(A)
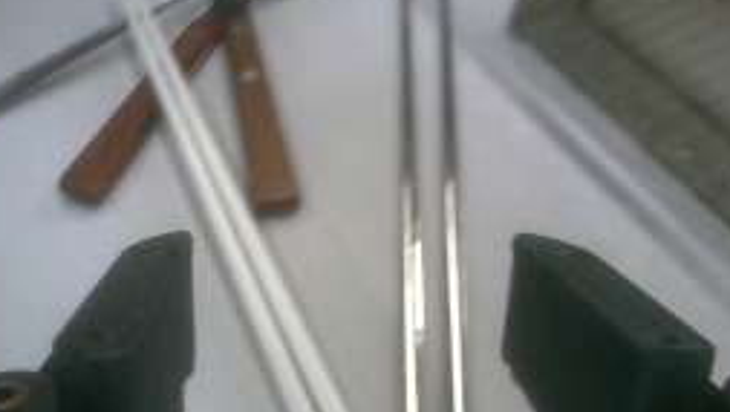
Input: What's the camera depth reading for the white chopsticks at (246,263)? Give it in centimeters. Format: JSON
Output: {"estimate_cm": 21.0}
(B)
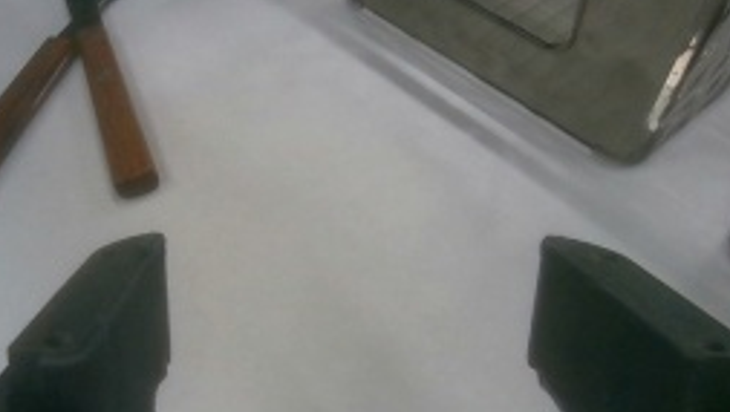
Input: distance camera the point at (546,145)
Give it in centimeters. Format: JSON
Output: {"estimate_cm": 23.7}
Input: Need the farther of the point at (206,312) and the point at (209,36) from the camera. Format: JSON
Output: {"estimate": "point at (209,36)"}
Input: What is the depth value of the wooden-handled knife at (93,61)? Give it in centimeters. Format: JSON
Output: {"estimate_cm": 25.4}
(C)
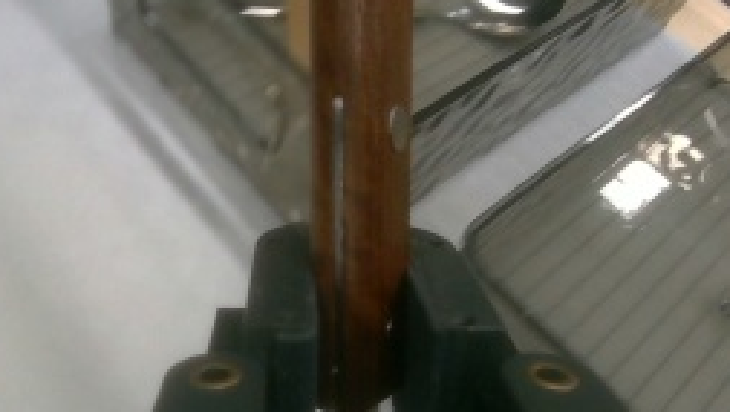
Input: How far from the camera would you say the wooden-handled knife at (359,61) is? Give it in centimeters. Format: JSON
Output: {"estimate_cm": 8.3}
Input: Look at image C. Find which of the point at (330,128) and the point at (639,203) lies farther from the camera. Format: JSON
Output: {"estimate": "point at (639,203)"}
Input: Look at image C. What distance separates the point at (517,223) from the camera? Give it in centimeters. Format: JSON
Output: {"estimate_cm": 26.9}
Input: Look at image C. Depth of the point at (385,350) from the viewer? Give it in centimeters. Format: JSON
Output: {"estimate_cm": 9.0}
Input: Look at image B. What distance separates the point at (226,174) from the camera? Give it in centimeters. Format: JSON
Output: {"estimate_cm": 22.8}
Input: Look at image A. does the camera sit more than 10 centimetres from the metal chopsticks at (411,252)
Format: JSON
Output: {"estimate": true}
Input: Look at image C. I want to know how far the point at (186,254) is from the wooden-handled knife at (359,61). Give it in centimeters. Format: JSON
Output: {"estimate_cm": 15.8}
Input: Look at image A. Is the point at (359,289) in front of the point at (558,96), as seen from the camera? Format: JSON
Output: {"estimate": true}
